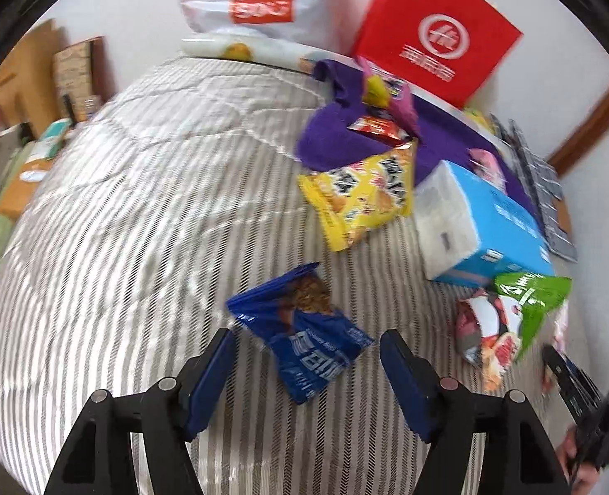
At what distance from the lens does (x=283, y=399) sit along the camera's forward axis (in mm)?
110

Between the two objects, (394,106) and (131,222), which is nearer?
(131,222)

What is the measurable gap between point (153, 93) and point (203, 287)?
9.62 inches

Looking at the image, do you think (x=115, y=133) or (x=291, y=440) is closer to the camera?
(x=291, y=440)

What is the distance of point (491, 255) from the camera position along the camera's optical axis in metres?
0.14

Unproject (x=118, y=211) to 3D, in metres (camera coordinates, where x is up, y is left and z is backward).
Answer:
(0.027, 0.123, -0.136)

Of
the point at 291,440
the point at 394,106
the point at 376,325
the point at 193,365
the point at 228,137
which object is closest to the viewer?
the point at 193,365

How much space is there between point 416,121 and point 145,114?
0.30 metres

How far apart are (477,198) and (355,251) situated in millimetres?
102

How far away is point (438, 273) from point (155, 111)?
291 mm

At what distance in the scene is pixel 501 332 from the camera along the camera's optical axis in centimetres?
10.7

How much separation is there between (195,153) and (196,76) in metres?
0.17

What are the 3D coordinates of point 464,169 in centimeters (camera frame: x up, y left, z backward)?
(6.7, -12.9, -17.2)

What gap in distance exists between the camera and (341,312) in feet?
0.46

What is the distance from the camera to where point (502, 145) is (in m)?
0.38

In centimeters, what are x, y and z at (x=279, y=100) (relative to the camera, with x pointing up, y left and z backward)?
(16.7, 2.9, -25.2)

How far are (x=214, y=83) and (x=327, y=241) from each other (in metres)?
0.24

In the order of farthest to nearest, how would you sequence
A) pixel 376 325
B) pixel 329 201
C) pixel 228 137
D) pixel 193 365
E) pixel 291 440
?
pixel 228 137 → pixel 329 201 → pixel 376 325 → pixel 291 440 → pixel 193 365

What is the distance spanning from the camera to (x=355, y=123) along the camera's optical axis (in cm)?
21.9

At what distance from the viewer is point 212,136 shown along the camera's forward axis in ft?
0.63

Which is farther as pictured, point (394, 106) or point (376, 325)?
point (394, 106)

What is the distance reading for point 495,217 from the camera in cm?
14.9

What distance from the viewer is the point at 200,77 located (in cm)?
24.7
